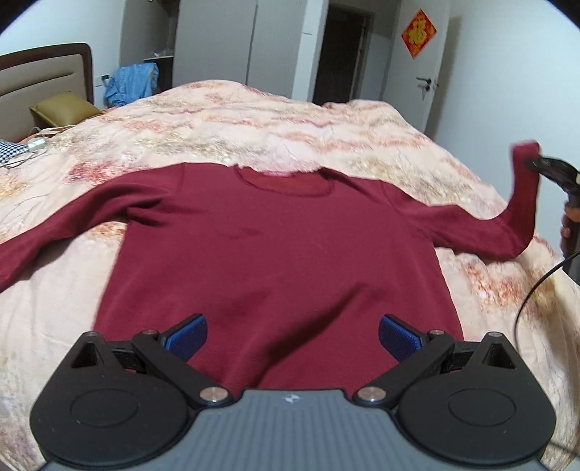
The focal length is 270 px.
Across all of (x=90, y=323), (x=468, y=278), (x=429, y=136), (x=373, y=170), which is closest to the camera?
(x=90, y=323)

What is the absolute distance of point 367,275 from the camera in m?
0.276

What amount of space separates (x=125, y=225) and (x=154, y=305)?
14.9cm

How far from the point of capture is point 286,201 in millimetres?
392

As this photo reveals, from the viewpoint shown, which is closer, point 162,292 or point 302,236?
point 162,292

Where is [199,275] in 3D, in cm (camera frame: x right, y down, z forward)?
(-8.8, 2.2, 23.9)

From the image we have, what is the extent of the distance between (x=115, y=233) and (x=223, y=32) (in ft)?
9.090

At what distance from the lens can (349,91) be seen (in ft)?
12.290

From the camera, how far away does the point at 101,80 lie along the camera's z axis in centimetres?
156.9

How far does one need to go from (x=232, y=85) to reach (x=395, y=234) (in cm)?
146.3

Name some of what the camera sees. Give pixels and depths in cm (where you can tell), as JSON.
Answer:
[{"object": "maroon sweater", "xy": [276, 254], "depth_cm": 27.7}, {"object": "bed", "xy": [326, 120]}, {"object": "bedspread", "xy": [254, 120]}]

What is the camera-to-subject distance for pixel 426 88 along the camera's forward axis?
1.771 m

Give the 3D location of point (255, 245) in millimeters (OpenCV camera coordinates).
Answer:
(-41, -7, 285)

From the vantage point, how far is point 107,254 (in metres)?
0.247

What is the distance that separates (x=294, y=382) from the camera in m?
0.181

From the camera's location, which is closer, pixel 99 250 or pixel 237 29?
pixel 99 250

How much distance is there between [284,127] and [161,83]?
2516 millimetres

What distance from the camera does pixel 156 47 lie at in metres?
2.180
